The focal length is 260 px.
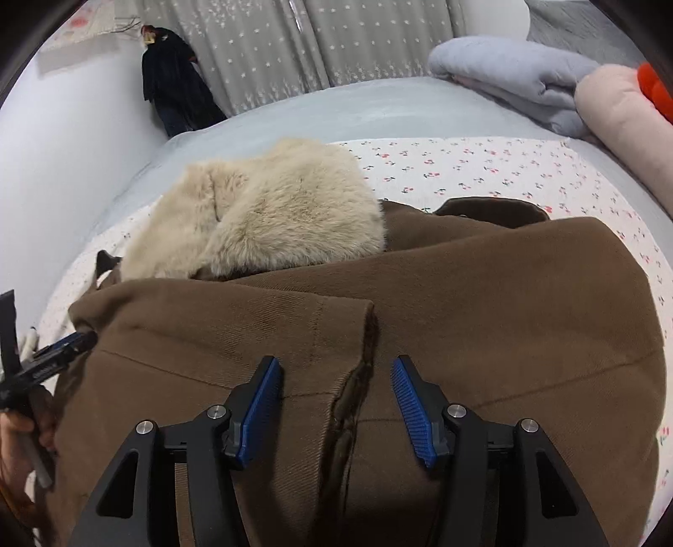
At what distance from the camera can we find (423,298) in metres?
0.112

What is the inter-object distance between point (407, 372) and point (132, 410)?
149 mm

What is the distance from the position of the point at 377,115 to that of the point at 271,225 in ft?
1.494

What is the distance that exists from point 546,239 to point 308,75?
2076mm

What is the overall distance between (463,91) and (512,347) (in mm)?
836

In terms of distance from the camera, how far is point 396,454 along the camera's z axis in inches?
3.06

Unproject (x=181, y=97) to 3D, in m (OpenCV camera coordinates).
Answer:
(-1.166, -1.447, 1.243)

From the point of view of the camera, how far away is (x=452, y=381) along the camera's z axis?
0.094m

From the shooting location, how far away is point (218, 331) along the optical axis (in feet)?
0.396

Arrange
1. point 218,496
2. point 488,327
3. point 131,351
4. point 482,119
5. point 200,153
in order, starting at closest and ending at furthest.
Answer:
1. point 218,496
2. point 488,327
3. point 131,351
4. point 482,119
5. point 200,153

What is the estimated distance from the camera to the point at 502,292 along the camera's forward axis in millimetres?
102

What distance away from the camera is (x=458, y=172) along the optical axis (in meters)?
0.236

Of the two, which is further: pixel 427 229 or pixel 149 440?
pixel 427 229

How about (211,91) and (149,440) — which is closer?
(149,440)

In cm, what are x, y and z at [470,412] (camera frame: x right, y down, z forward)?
(4.2, 3.8, 6.9)

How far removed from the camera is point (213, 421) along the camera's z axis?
0.066m

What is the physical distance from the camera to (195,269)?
0.535 ft

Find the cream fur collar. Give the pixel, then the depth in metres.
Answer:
(269, 219), 0.143 metres
